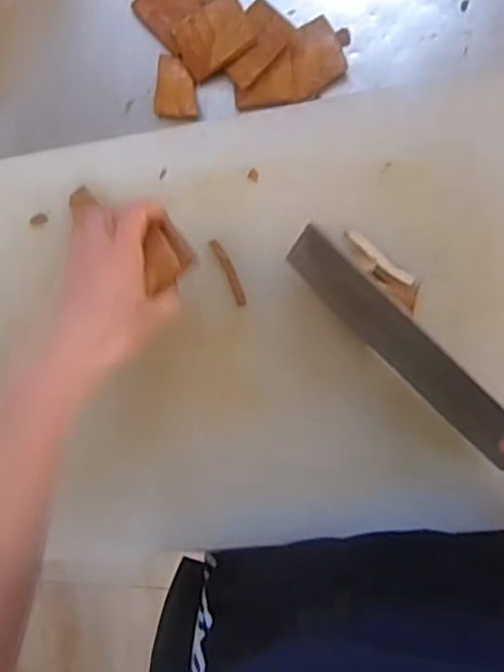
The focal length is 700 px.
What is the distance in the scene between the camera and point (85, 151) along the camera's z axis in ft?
1.89

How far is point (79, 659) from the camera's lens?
1423mm

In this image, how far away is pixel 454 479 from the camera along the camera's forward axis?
0.53 m

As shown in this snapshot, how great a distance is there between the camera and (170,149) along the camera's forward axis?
56.9cm

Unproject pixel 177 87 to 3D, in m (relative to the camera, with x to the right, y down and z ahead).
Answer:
(-0.063, -0.208, 0.571)

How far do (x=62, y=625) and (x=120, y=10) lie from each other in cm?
131.9

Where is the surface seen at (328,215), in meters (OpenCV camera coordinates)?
(0.061, -0.096, 0.554)

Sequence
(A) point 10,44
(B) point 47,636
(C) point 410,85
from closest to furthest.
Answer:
1. (C) point 410,85
2. (A) point 10,44
3. (B) point 47,636

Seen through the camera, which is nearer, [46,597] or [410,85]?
[410,85]

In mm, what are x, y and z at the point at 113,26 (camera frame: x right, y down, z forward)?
(-119, -266, 581)

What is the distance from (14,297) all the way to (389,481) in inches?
13.48

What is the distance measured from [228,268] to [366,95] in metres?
0.17

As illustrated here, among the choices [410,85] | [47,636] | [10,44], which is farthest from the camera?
[47,636]

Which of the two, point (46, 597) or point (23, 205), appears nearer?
point (23, 205)

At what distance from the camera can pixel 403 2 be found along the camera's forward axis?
55.1 cm

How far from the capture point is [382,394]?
1.788ft

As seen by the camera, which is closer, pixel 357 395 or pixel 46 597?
pixel 357 395

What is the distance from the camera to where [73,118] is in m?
0.60

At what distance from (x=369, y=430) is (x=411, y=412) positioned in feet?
0.12

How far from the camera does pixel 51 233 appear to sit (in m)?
0.59

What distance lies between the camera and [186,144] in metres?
0.57

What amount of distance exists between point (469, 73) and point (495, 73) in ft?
0.06

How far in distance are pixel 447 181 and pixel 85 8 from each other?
340 millimetres
